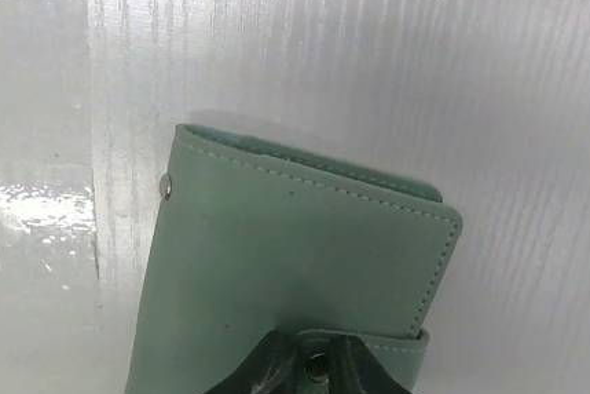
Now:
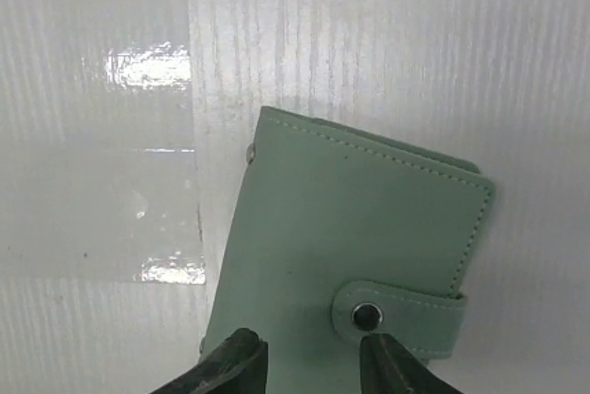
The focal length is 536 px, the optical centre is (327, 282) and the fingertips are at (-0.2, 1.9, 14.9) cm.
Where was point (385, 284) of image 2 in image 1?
[339, 331]
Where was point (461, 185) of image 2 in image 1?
[425, 218]
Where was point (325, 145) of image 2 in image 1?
[263, 179]
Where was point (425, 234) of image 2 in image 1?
[379, 277]
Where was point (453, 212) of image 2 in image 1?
[412, 252]
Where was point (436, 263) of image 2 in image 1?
[396, 304]
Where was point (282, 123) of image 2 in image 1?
[207, 152]
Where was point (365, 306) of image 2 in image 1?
[317, 358]
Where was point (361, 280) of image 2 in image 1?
[311, 329]
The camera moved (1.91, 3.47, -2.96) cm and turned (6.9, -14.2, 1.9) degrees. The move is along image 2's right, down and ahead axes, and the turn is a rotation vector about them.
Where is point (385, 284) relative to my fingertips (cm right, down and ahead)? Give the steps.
In image 1: (339, 331)
Lens distortion: small
With the camera's turn undone = (339, 331) rotated by (-6.9, 14.2, -1.9) degrees = (480, 398)
Shift in y = 398 - 284 = 114 px
Pixels from centre = 398 - 282 = 116 px
Depth = (focal length * move down - pixels from centre * move ahead) / shift = (536 * 3.47 - 116 * (-2.96)) / 114 = (1859.92 - (-343.36)) / 114 = 2203.28 / 114 = 19.3 cm
Right of the camera = (x - centre x) * depth / focal length = (385 - 327) * 19.3 / 536 = 2.1 cm
Down from the camera = (y - centre y) * depth / focal length = (284 - 282) * 19.3 / 536 = 0.1 cm
Offset = (right, down, depth) - fingertips = (2.1, 0.1, 19.3) - (-0.2, 1.9, 14.9) = (2.3, -1.8, 4.4) cm
If I closed now, would that point be between the fingertips? no
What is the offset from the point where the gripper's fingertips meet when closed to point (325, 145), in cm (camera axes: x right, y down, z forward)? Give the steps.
In image 1: (263, 179)
Lens distortion: small
With the camera's turn undone = (263, 179) rotated by (-6.9, 14.2, -1.9) degrees = (394, 245)
Shift in y = 245 - 145 = 100 px
Pixels from centre = 245 - 282 = -37 px
Depth = (focal length * move down - pixels from centre * move ahead) / shift = (536 * 3.47 - (-37) * (-2.96)) / 100 = (1859.92 - 109.52) / 100 = 1750.4 / 100 = 17.5 cm
Right of the camera = (x - centre x) * depth / focal length = (325 - 327) * 17.5 / 536 = -0.1 cm
Down from the camera = (y - centre y) * depth / focal length = (145 - 282) * 17.5 / 536 = -4.5 cm
Offset = (right, down, depth) - fingertips = (-0.1, -4.5, 17.5) - (-0.2, 1.9, 14.9) = (0.1, -6.4, 2.6) cm
If I closed now, would that point be between the fingertips? no
